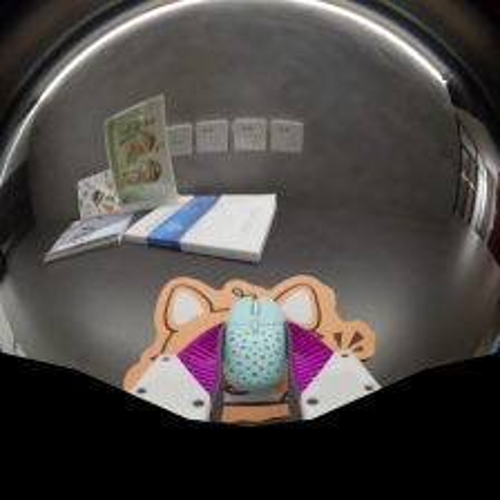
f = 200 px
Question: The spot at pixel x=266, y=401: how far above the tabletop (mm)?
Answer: Approximately 0 mm

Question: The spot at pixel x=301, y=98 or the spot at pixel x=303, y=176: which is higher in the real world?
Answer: The spot at pixel x=301, y=98

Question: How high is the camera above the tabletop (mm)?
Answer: Approximately 196 mm

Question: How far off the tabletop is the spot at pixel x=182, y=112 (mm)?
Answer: Approximately 279 mm

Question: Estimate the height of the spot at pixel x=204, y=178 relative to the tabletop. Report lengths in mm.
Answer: Approximately 67 mm

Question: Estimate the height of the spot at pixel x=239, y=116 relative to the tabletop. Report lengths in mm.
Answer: Approximately 248 mm

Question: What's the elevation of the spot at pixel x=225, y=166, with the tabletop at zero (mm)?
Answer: Approximately 99 mm

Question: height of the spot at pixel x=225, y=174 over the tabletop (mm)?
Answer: Approximately 75 mm

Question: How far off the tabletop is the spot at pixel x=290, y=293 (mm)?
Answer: Approximately 0 mm

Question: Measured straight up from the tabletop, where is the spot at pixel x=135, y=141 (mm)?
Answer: Approximately 216 mm

